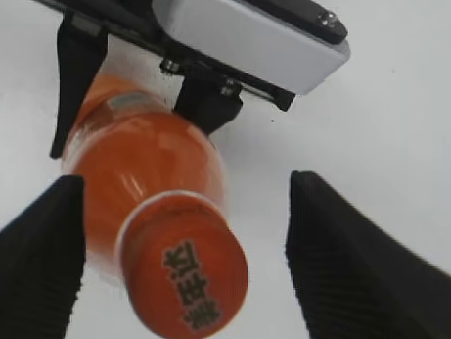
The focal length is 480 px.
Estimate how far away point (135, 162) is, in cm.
14.5
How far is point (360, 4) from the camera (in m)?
0.376
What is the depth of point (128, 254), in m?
0.111
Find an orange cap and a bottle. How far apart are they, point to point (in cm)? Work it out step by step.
Orange cap: pixel (183, 259), depth: about 10.7 cm
Bottle: pixel (158, 234), depth: about 10.8 cm
Difference in the image plane: about 0.8 cm
Depth difference = 10.8 - 10.7 = 0.1 cm
Straight-line distance = sqrt(difference in the image plane^2 + depth difference^2) = sqrt(0.8^2 + 0.1^2) = 0.8 cm
